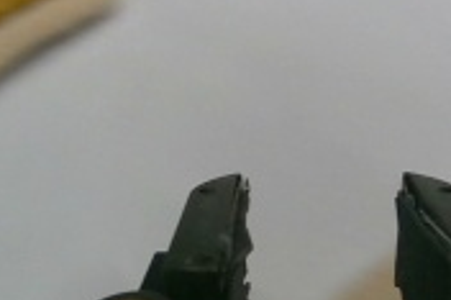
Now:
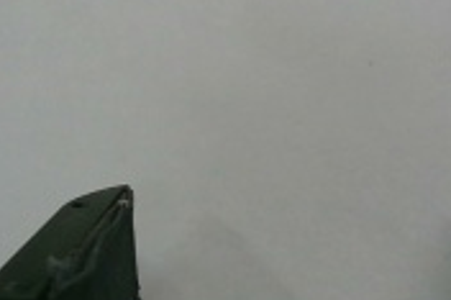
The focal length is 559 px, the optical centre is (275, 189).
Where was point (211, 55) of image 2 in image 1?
out of view
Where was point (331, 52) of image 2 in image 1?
[17, 293]
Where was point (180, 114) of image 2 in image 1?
out of view
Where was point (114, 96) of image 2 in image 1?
out of view
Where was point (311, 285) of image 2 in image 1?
out of view
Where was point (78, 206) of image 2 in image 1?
on the gripper
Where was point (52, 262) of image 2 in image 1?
on the gripper
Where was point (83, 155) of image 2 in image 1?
out of view
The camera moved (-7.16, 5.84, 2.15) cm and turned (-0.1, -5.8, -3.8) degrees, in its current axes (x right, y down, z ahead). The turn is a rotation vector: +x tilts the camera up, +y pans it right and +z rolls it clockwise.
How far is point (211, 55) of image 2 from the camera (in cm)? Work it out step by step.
Same point in image 1: out of view, so can't triangulate
Estimated depth ≈ 14.0 cm
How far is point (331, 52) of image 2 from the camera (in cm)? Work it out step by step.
Same point in image 1: (17, 293)
Lens distortion: small
Without the rotation = (17, 293) rotated by (0.1, 5.8, 3.8) degrees = (77, 273)
Disparity in x = 77 - 331 = -254 px
Pixels from centre = 77 - 275 = -198 px
Depth = (focal length * move right - pixels from centre * move ahead) / disparity = (559 * (-7.16) - (-198) * 2.15) / (-254) = (-4002.44 - (-425.7)) / (-254) = -3576.74 / (-254) = 14.1 cm
